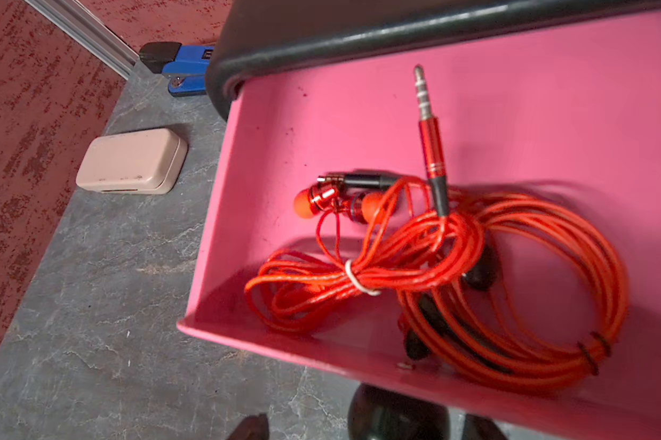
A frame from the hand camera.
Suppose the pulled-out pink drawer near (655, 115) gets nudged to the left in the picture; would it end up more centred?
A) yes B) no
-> A) yes
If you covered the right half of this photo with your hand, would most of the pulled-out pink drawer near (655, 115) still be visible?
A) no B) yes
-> A) no
